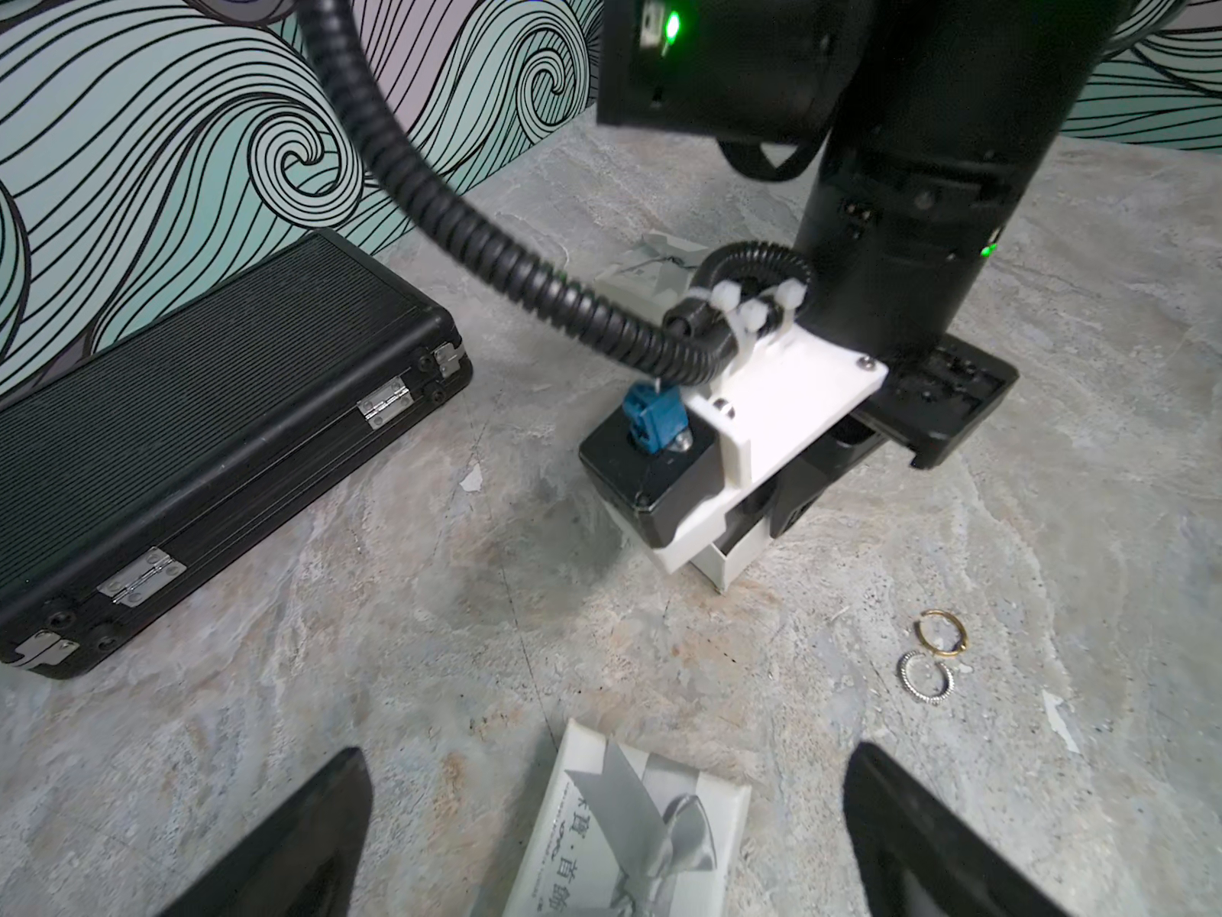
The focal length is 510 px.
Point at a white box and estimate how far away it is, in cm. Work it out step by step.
Position in the image: (628, 800)
Edges: (538, 818), (726, 881)
Apparent span = √((726 - 538)² + (881 - 818)²) = 198 px
True span ≈ 6.8 cm
Distance from the camera = focal length · true span / apparent span = 510 · 6.8 / 198 = 17.5 cm
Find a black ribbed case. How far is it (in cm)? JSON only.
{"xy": [114, 485], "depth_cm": 29.8}
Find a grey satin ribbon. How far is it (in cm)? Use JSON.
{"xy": [659, 842], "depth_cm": 17.6}
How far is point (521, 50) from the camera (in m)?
0.623
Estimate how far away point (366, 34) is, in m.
0.498
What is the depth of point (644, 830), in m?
0.180
